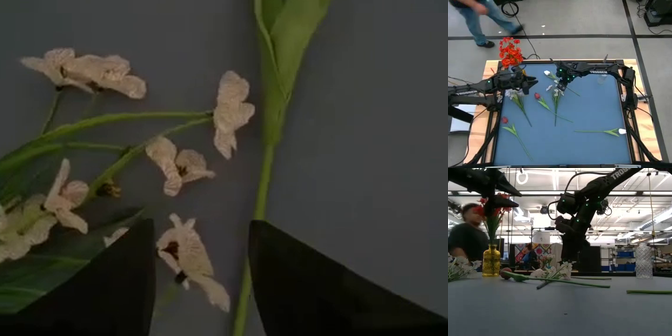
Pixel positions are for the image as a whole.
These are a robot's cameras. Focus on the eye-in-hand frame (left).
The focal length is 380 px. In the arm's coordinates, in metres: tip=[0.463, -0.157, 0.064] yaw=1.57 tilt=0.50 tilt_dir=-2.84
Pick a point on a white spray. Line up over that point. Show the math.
White spray: at (101, 186)
Where the gripper would land: (215, 227)
Offset right in the image ≈ -0.051 m
Offset up in the image ≈ 0.019 m
Image right, in the arm's axes = (cos(yaw), sin(yaw)) = (cos(1.57), sin(1.57)) = (0.001, 1.000)
Image up, in the arm's axes = (-sin(yaw), cos(yaw)) = (-1.000, 0.001)
Move = offset right * image right + offset up * image up = -0.051 * (0.001, 1.000) + 0.019 * (-1.000, 0.001) = (-0.019, -0.051) m
Target = tip + move = (0.463, -0.157) + (-0.019, -0.051) = (0.444, -0.208) m
Distance to move = sqrt((-0.019)^2 + (-0.051)^2) = 0.054 m
Lined up before moving (within 0.02 m)? 0.054 >= 0.02, so no
